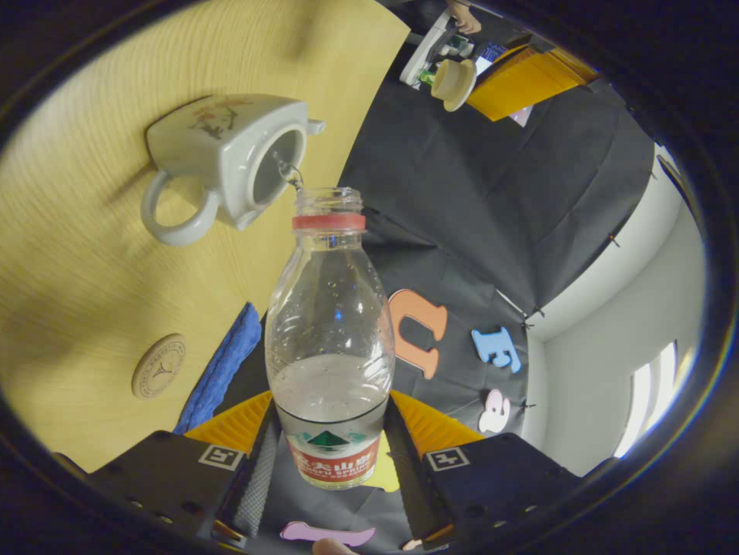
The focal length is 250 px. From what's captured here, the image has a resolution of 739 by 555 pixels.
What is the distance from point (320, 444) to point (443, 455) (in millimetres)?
62

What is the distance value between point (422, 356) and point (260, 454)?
2.361ft

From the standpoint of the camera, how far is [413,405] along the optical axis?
0.115 metres

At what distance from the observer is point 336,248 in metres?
0.101

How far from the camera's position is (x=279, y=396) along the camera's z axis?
0.321 ft

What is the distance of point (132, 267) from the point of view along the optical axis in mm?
111

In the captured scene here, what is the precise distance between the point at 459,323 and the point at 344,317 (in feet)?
2.674

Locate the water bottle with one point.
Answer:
(330, 331)

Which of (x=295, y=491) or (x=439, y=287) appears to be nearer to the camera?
(x=295, y=491)

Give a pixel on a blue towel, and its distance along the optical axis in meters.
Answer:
(219, 370), 0.328 meters

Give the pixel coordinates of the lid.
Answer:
(452, 83)

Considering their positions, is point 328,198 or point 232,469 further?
point 328,198

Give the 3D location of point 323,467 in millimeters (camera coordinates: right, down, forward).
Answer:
(-20, 117, 100)

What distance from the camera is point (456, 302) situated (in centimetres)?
85.1

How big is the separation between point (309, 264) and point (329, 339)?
0.113 feet

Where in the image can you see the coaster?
[158,366]

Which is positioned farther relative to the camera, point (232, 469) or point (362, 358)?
point (362, 358)

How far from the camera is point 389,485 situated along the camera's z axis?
0.465 meters

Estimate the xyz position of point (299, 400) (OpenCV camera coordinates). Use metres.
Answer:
(-0.028, 0.060, 0.094)

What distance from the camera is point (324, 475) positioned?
102 mm

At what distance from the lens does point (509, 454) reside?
0.059 metres

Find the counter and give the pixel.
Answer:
(72, 254)
